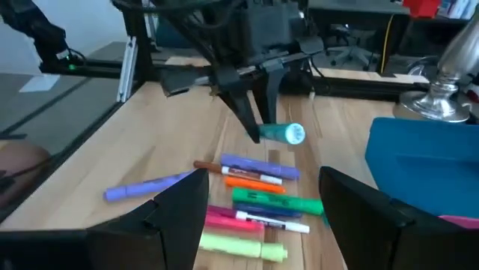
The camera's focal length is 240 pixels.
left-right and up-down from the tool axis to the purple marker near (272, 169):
0.03 m right; 0.12 m down
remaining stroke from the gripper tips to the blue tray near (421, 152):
0.28 m
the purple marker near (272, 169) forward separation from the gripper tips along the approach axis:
0.23 m
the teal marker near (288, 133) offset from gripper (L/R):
0.03 m right
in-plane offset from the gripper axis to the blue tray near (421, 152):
0.29 m right; 0.12 m down
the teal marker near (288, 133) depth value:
0.21 m
